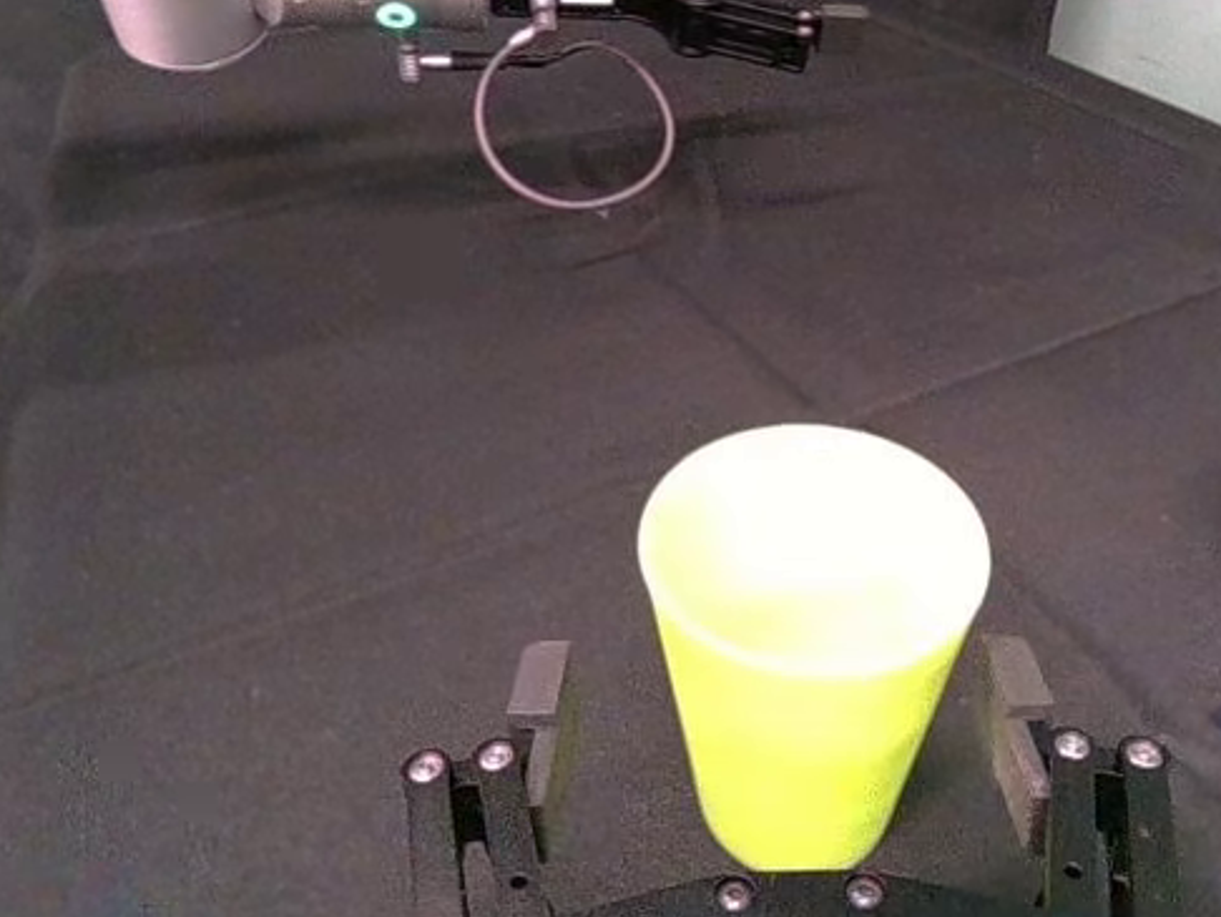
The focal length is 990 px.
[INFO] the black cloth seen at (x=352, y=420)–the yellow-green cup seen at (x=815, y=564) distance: 7.6 in
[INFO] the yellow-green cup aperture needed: 2.2 in
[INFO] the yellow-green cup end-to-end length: 3.4 in
